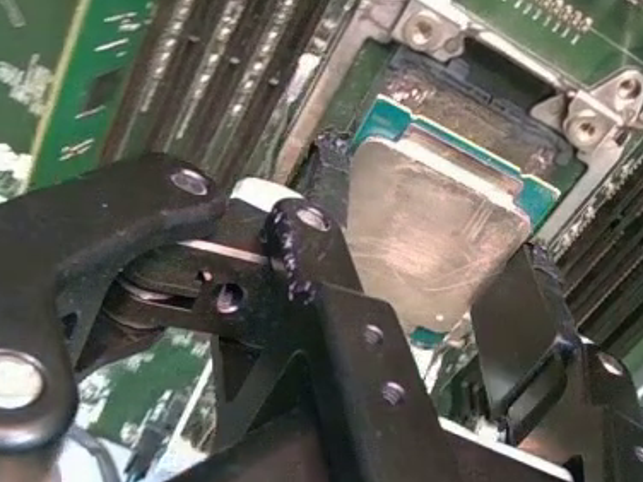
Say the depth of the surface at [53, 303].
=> ~0.073 m
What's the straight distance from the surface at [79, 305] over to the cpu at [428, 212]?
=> ~0.080 m
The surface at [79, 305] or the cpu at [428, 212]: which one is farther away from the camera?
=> The cpu at [428, 212]
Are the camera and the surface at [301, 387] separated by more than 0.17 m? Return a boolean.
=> False
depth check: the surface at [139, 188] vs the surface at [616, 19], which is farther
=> The surface at [616, 19]
